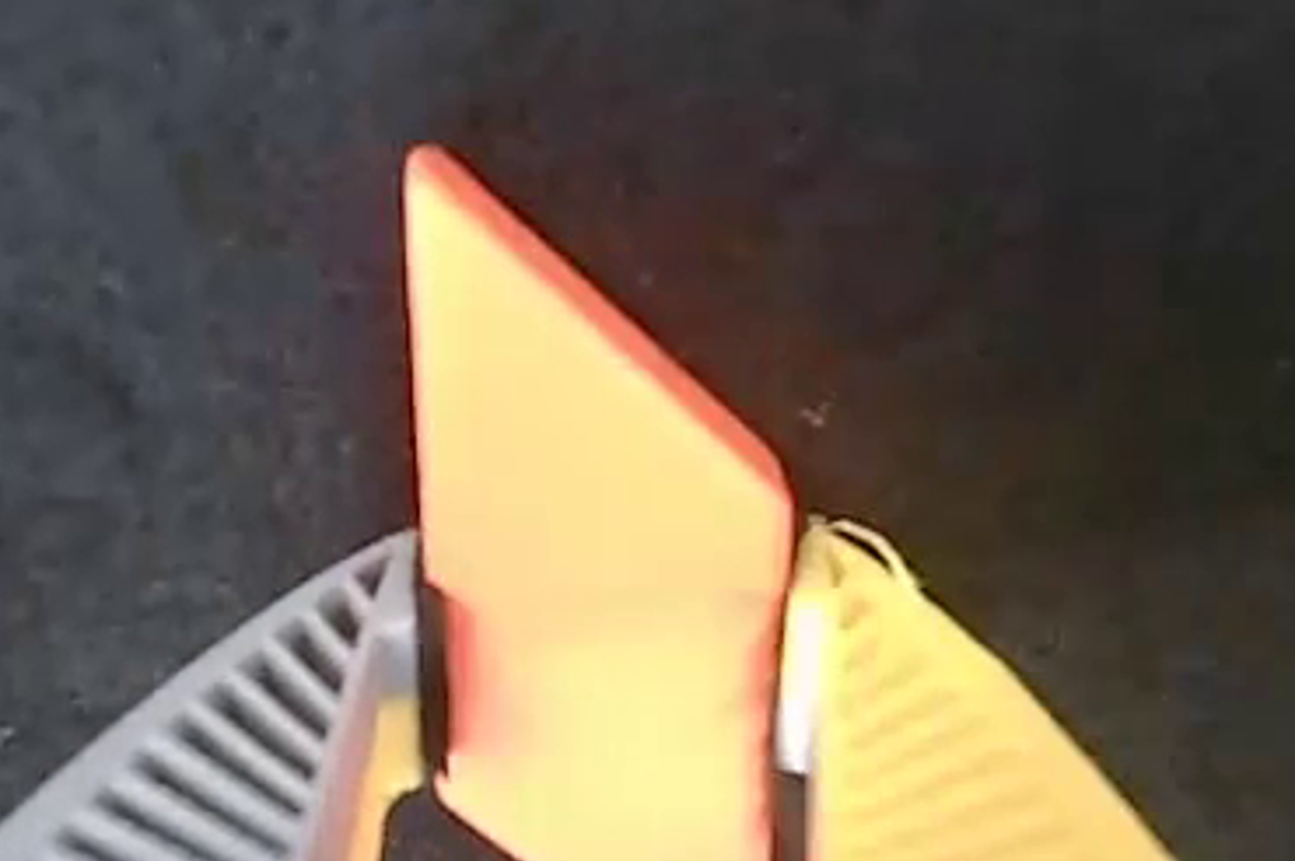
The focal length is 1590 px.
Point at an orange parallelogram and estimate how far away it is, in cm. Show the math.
Pixel: (575, 470)
Edge pixels: (439, 593), (792, 574)
Size in the image = √((792 − 439)² + (593 − 574)²) = 354 px
Actual size ≈ 2.5 cm
Distance from the camera = focal length × actual size ÷ size in the image = 1590 × 2.5 ÷ 354 = 11.2 cm
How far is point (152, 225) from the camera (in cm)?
11.1
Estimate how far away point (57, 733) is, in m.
0.130
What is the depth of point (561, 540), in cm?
11.2
